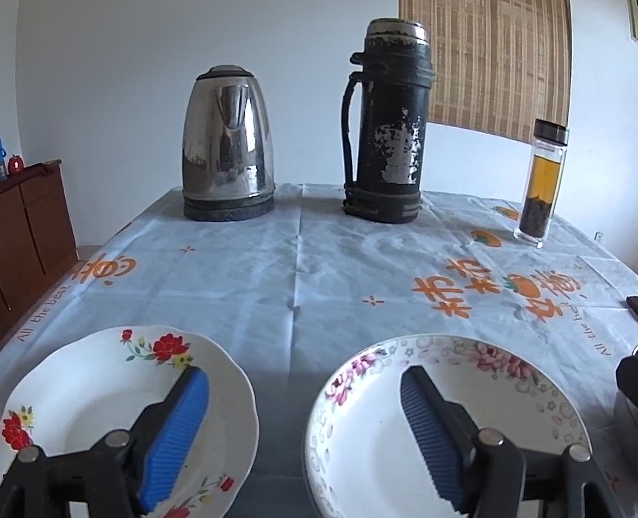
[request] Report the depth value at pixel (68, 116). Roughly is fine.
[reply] About 1.6 metres.
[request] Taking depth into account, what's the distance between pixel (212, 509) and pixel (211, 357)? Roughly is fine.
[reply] Somewhere around 0.1 metres.
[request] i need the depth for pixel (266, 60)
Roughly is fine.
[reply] Depth: 1.5 metres.
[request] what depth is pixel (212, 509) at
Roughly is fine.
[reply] Looks like 0.1 metres.
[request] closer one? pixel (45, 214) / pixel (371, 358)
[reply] Pixel (371, 358), I think.
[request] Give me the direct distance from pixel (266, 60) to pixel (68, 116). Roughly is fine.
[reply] ~1.3 metres
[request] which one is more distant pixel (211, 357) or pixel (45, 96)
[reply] The farther one is pixel (45, 96).
